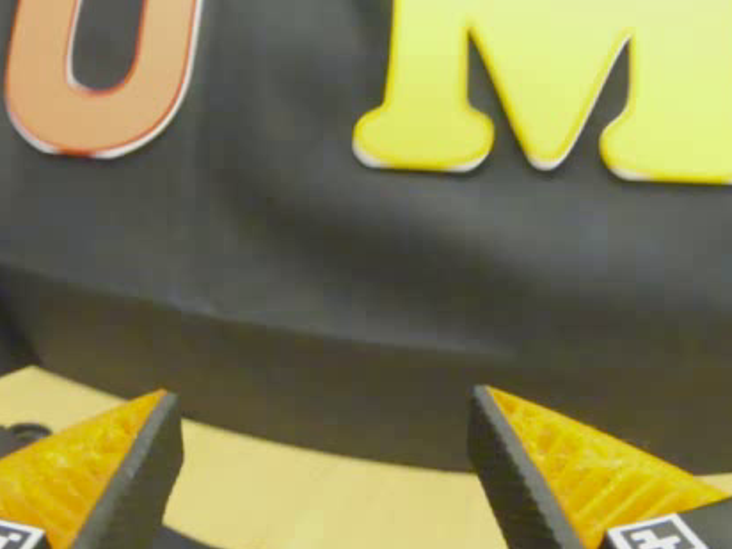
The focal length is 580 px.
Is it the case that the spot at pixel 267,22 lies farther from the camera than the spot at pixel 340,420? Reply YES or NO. NO
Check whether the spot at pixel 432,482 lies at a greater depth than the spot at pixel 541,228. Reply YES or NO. YES
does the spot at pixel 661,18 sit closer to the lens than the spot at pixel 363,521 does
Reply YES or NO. YES
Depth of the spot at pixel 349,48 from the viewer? 19.2 inches
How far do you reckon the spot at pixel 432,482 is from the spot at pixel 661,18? 23.2 inches
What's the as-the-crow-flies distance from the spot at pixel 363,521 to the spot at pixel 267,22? 23.5 inches
